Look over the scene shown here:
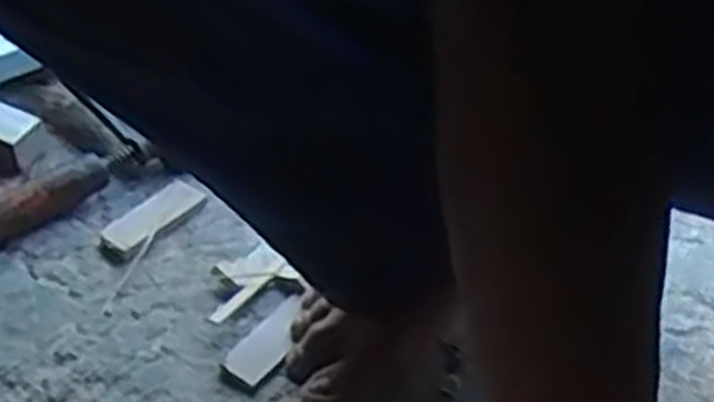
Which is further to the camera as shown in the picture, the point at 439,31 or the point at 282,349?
the point at 282,349

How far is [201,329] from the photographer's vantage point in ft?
2.284

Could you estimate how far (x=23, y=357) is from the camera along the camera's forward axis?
2.233ft

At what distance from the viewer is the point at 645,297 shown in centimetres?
34.8

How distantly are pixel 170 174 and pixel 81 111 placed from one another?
0.114 meters

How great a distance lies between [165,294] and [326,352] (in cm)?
12.9

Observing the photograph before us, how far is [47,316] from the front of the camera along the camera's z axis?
708 millimetres

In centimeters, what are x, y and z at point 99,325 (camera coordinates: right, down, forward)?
(-16.2, 7.8, 70.0)

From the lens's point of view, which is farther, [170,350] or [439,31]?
[170,350]

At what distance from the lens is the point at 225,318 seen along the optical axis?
0.691 m

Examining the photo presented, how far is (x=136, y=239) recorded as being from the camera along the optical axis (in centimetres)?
74.9

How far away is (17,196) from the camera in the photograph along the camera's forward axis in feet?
2.498

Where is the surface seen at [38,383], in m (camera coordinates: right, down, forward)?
(-0.191, 0.109, 0.668)

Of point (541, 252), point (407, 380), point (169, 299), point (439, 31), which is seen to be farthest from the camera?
point (169, 299)

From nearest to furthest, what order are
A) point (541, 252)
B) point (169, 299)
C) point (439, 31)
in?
point (541, 252)
point (439, 31)
point (169, 299)

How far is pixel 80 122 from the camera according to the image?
0.859m

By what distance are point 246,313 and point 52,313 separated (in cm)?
12.4

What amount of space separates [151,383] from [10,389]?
0.269 feet

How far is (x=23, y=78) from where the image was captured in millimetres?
846

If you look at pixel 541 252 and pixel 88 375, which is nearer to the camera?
pixel 541 252

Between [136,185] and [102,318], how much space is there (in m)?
0.124

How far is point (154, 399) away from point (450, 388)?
177mm

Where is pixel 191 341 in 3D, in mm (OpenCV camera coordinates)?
(-103, 88, 690)
